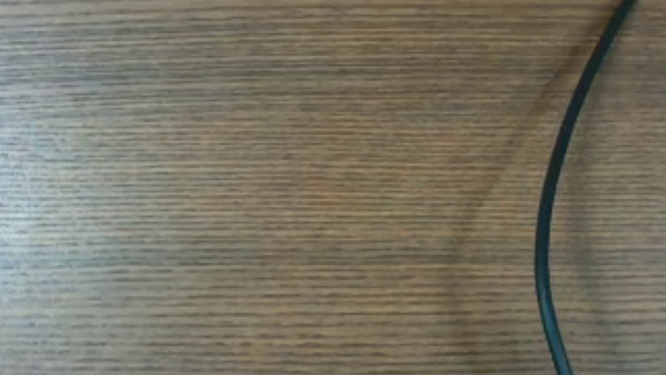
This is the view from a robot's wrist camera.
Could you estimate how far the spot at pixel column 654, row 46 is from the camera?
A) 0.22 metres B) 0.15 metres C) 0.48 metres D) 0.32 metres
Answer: A
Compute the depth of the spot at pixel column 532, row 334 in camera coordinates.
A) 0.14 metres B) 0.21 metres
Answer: B
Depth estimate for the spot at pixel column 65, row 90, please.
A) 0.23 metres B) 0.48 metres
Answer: A
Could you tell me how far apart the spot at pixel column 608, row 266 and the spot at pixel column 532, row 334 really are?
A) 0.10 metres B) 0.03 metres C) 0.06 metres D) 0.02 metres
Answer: B
